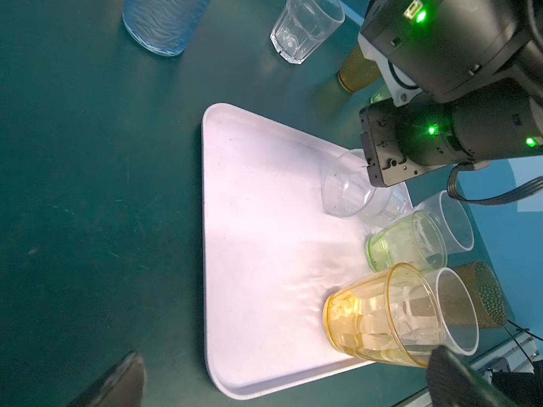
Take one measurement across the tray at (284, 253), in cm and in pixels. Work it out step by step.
True span: about 26.4 cm
Edges: (286, 126), (290, 386)
Span in pixels = sqrt((290 - 286)^2 + (386 - 126)^2) = 260 px
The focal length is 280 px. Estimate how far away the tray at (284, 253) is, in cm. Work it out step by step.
Depth = focal length * true span / span in pixels = 280 * 26.4 / 260 = 28.4 cm
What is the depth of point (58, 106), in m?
0.22
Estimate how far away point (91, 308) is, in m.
0.19
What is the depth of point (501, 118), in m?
0.17
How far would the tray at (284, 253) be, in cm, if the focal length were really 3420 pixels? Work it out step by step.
Depth = focal length * true span / span in pixels = 3420 * 26.4 / 260 = 347.3 cm
